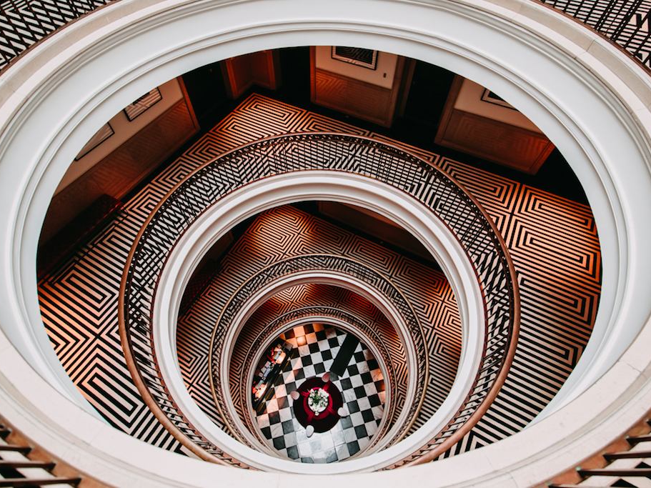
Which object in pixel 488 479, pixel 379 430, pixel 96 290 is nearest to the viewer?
pixel 488 479

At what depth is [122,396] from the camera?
5281 mm

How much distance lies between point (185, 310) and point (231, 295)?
115cm

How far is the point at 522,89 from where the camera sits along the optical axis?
506 cm

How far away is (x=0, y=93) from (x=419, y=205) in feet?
19.7

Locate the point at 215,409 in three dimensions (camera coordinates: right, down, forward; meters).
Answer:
(-2.24, 3.34, 7.10)

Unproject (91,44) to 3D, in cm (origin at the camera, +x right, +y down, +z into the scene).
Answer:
(-296, -251, 435)

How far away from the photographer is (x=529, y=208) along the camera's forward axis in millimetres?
7715

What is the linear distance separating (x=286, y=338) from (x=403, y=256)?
4.75 meters

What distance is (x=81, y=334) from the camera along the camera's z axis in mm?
5827

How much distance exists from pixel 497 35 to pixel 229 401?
27.1 ft

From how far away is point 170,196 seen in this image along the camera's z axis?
580 centimetres

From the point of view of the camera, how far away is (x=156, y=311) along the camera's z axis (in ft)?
17.7

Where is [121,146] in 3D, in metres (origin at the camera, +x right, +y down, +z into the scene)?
(-4.30, -2.05, 7.28)

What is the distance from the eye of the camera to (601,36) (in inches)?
169

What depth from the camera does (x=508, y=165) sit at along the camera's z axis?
8.37 m

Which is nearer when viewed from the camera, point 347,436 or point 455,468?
point 455,468

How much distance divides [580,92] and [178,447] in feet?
21.4

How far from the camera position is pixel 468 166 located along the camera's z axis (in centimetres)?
847

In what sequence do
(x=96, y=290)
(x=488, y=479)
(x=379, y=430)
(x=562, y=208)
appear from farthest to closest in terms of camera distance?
(x=379, y=430) → (x=562, y=208) → (x=96, y=290) → (x=488, y=479)

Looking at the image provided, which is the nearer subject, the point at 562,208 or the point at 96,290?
the point at 96,290

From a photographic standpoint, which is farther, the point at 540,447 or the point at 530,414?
the point at 530,414

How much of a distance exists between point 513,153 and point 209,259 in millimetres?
7745
